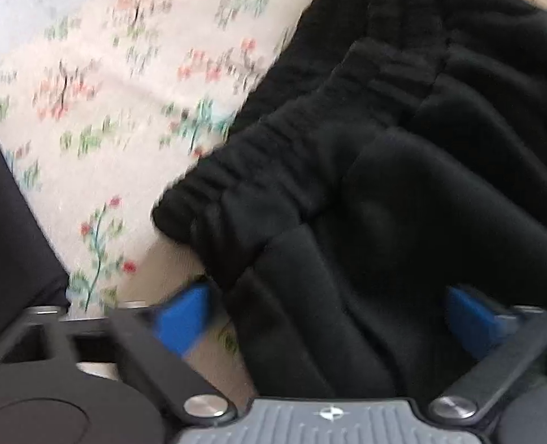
Does the spot at pixel (280, 42) lie beyond 32 cm of the camera? Answer yes or no. No.
I want to know how far the spot at pixel (259, 41) is from the camera. I need it in centimetres. The camera is 25.5 cm from the spot at pixel (259, 41).
Range to the spot at pixel (263, 364), in centimetres? 12.5 cm or so.
I'd like to know the distance between the spot at pixel (260, 223) and the spot at pixel (31, 128). I need it in centimetres. Just about 16.3 cm.
Let me know the depth of the spot at pixel (260, 223). I need it in centimetres. The spot at pixel (260, 223) sits about 14.4 cm away.
What is the true 3D distance from the spot at pixel (280, 42) to the spot at pixel (259, 41), in centimetres? Estimated: 1.4 cm.
Checking: how far is the spot at pixel (26, 7) from my camera right now, in centimetres? The depth is 29.1 cm.
Find out if the spot at pixel (268, 342) is farther than 6.2 cm from the camera
Answer yes or no. Yes.
